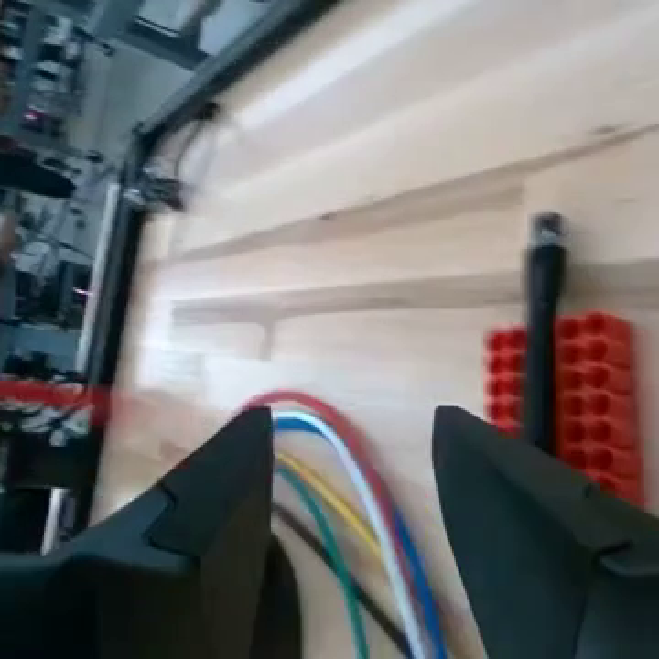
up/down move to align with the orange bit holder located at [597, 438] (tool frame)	Down by 1.4 inches.
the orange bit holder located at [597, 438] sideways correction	Right by 2.9 inches.
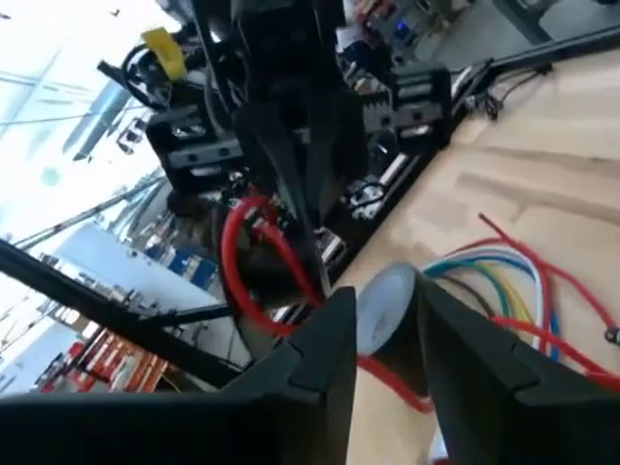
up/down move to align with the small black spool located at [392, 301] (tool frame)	Down by 5.5 inches.
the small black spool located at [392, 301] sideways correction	Right by 1.0 inches.
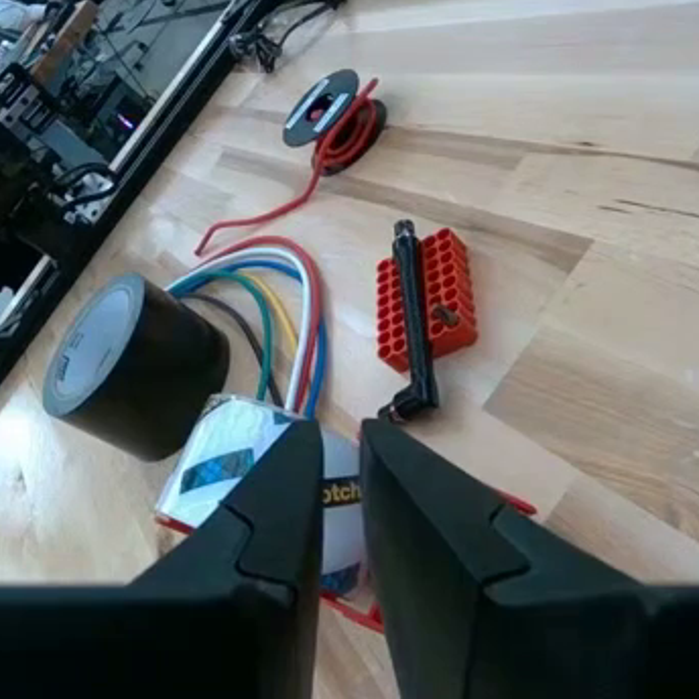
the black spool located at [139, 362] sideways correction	Left by 3.8 inches.
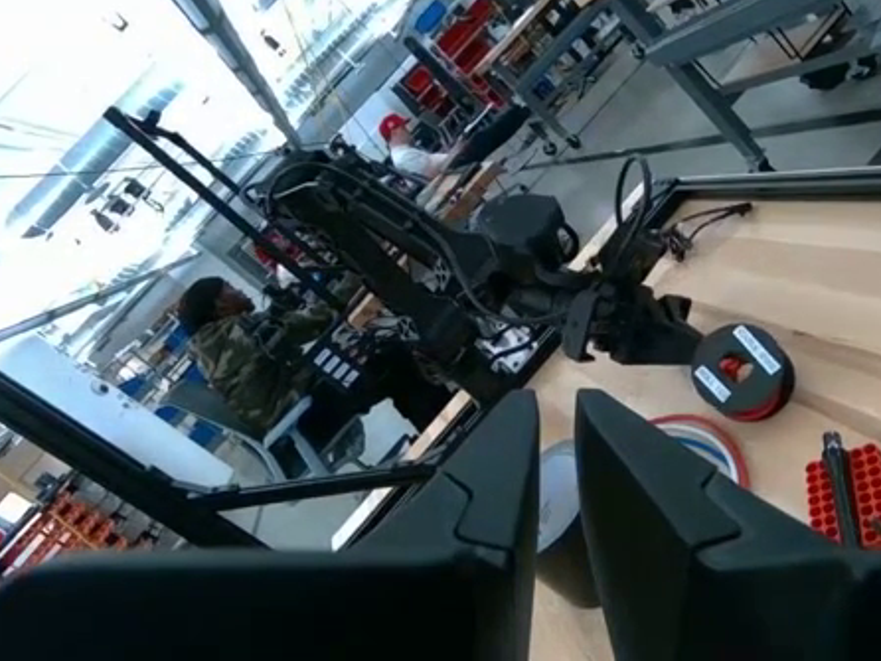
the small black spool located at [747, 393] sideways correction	Right by 6.8 inches.
